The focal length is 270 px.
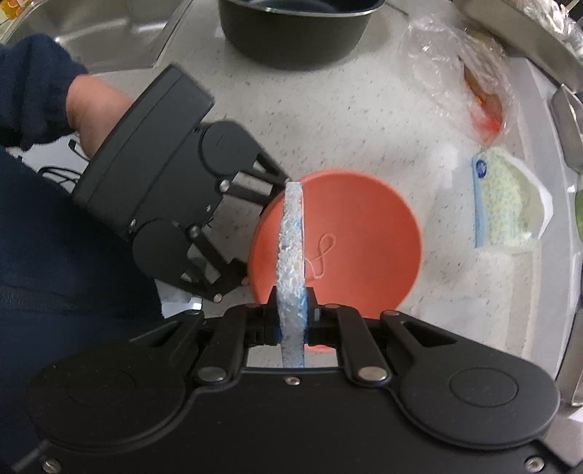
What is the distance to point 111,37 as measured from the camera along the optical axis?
28.6 cm

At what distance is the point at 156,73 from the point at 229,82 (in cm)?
10.7

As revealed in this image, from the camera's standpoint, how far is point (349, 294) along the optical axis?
22.9 centimetres

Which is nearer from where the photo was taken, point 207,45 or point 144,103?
point 144,103

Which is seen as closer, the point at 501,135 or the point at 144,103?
the point at 144,103

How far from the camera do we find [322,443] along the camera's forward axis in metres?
0.04

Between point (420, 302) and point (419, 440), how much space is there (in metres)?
0.28

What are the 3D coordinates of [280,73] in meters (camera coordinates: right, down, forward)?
(-0.015, -0.192, 0.302)

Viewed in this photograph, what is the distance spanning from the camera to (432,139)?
0.31 meters

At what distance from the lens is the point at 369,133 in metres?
0.30

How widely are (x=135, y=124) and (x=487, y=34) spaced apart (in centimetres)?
51.2

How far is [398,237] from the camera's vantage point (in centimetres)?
21.5

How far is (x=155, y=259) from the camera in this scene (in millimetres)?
163

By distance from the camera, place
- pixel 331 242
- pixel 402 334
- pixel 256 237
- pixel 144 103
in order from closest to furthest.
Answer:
pixel 402 334 → pixel 144 103 → pixel 256 237 → pixel 331 242

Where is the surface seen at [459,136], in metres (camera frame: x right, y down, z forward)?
(0.239, -0.131, 0.322)

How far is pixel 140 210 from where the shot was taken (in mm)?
152

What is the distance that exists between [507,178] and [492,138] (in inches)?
3.97

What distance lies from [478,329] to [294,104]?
0.37 m

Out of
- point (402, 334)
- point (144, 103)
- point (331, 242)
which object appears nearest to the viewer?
point (402, 334)

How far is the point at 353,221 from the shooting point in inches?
8.87

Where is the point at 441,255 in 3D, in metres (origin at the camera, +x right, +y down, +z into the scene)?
(0.178, 0.034, 0.289)

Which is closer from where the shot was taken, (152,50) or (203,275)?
(203,275)

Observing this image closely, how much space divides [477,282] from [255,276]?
290mm
